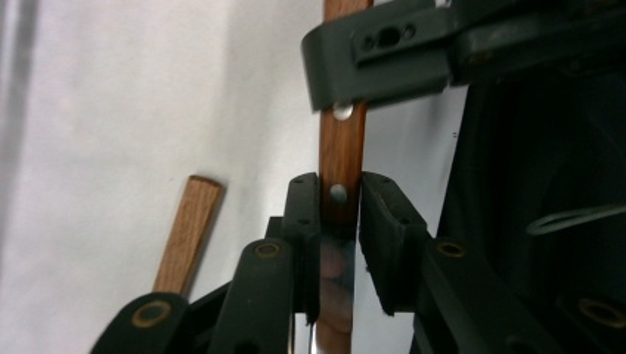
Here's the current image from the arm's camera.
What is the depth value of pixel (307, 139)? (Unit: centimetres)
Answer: Pixel (307, 139) sits about 16.3 cm away.
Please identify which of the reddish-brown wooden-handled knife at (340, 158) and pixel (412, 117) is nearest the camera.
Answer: Should be the reddish-brown wooden-handled knife at (340, 158).
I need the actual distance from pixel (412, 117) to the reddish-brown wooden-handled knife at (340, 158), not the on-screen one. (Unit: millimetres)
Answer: Straight line: 99 mm.
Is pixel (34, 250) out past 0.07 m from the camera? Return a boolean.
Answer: True
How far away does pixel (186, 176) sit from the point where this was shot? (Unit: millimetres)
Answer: That's 157 mm.
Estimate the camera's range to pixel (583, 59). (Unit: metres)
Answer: Depth: 0.093 m.
